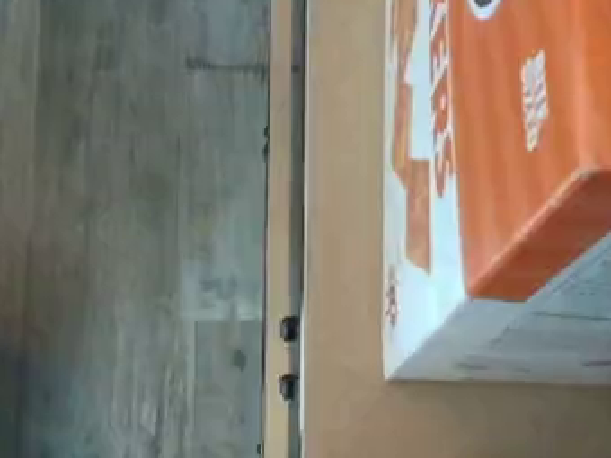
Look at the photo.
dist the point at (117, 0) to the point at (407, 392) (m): 0.886
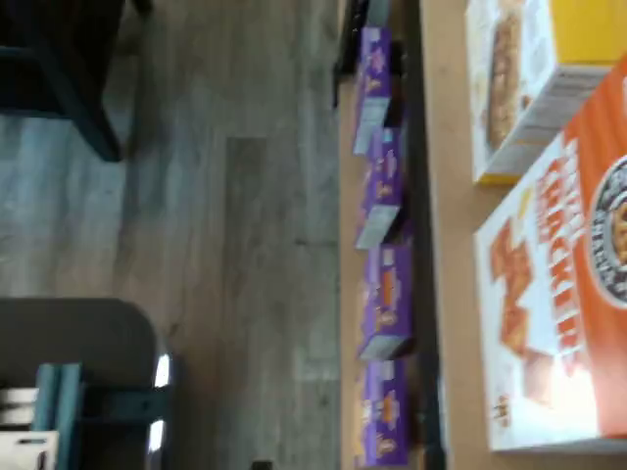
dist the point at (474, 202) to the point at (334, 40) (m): 1.042
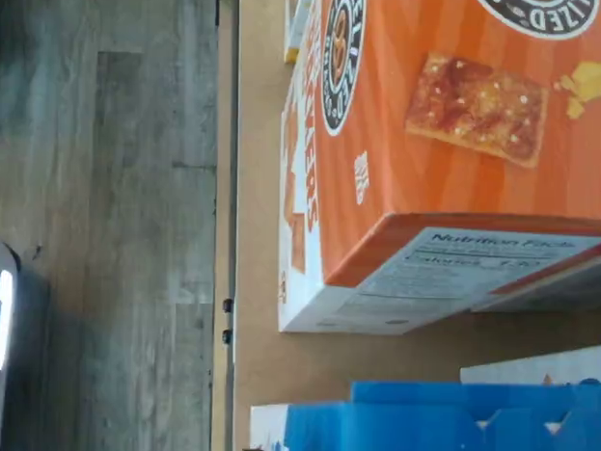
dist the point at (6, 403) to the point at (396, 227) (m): 0.979
